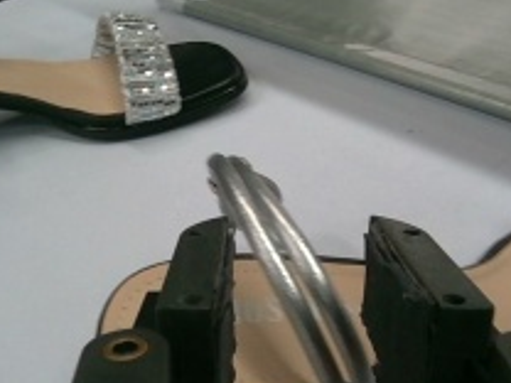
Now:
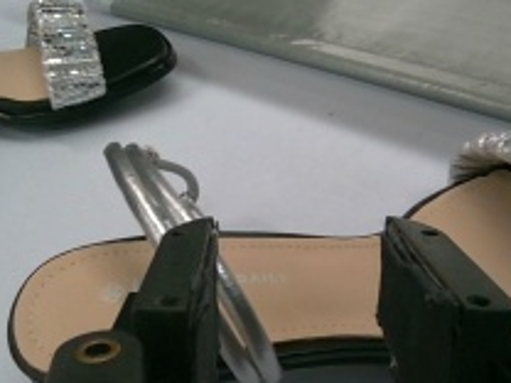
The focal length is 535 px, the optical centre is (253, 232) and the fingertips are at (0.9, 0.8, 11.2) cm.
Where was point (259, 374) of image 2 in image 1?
out of view
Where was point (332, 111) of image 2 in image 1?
[412, 129]
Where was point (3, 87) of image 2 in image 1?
[77, 98]
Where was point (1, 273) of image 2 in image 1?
[74, 274]
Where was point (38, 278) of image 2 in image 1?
[125, 291]
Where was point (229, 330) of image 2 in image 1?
[332, 362]
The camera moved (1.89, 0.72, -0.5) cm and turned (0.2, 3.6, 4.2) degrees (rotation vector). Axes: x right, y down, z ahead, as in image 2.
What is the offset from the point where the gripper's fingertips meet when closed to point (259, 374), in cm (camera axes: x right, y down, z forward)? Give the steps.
In image 1: out of view, so can't triangulate
Depth ≈ 11.8 cm
Right of the camera = (x − centre x) × depth / focal length = (259 − 253) × 11.8 / 535 = 0.1 cm
Down from the camera = (y − centre y) × depth / focal length = (374 − 232) × 11.8 / 535 = 3.1 cm
Offset = (right, down, depth) − fingertips = (0.1, 3.1, 11.8) − (0.9, 0.8, 11.2) = (-0.8, 2.3, 0.6) cm
Between the fingers? no
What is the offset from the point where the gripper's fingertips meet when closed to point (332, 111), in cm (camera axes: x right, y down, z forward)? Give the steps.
In image 1: (412, 129)
Lens distortion: small
Corrected for the turn = (412, 129) rotated by (-0.2, -3.6, -4.2) degrees = (368, 123)
Parallax in x = 368 − 332 = 36 px
Pixels from centre = 368 − 253 = 115 px
Depth = (focal length × move right − pixels from centre × move ahead) / parallax = (535 × 1.89 − 115 × (-0.5)) / 36 = (1011.15 − (-57.5)) / 36 = 1068.65 / 36 = 29.7 cm
Right of the camera = (x − centre x) × depth / focal length = (332 − 253) × 29.7 / 535 = 4.4 cm
Down from the camera = (y − centre y) × depth / focal length = (111 − 232) × 29.7 / 535 = -6.7 cm
Offset = (right, down, depth) − fingertips = (4.4, -6.7, 29.7) − (0.9, 0.8, 11.2) = (3.5, -7.5, 18.5) cm
Between the fingers? no
